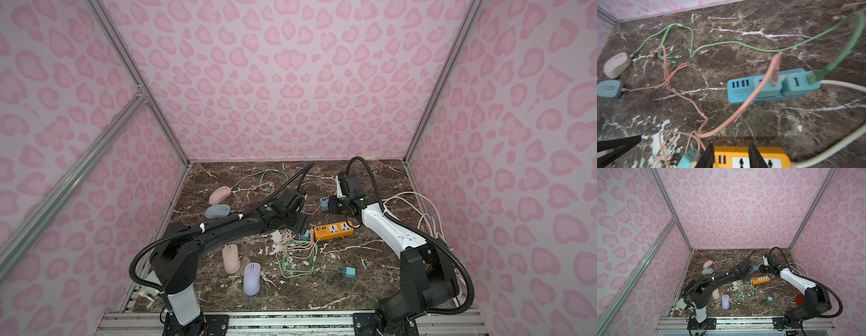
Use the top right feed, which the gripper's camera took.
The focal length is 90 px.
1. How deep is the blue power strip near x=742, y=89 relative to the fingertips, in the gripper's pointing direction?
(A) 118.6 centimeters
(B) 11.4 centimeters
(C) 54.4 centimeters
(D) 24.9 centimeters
(B) 11.4 centimeters
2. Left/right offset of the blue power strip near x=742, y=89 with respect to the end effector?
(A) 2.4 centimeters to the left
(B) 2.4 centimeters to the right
(B) 2.4 centimeters to the right
